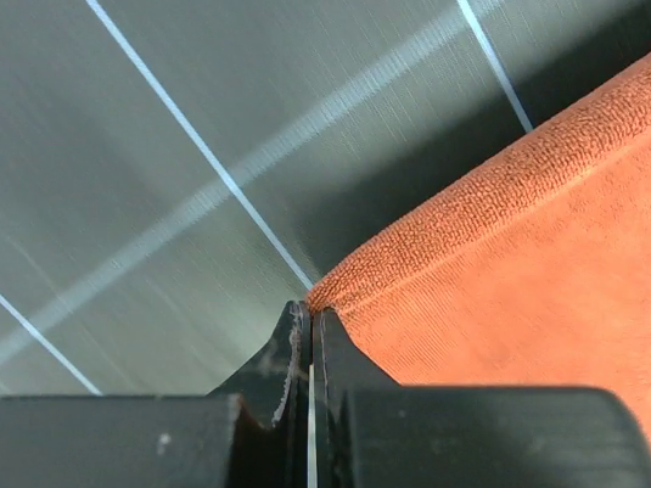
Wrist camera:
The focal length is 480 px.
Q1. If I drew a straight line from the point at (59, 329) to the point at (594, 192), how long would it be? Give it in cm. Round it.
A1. ~21 cm

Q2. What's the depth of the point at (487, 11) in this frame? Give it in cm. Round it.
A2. 17 cm from the camera.

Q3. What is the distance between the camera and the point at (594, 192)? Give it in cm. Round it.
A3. About 15 cm from the camera.

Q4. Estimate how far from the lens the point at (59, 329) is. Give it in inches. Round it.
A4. 8 in or so.

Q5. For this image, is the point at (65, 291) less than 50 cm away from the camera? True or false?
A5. true

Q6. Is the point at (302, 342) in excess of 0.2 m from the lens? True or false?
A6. false

